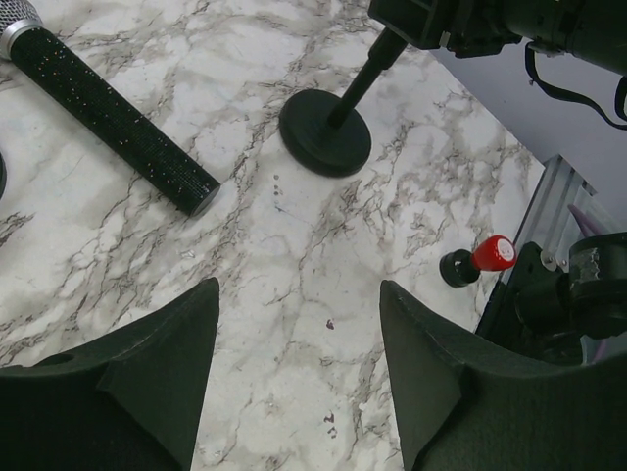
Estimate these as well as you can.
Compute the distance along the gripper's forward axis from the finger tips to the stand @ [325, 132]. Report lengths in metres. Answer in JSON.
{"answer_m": 0.274}
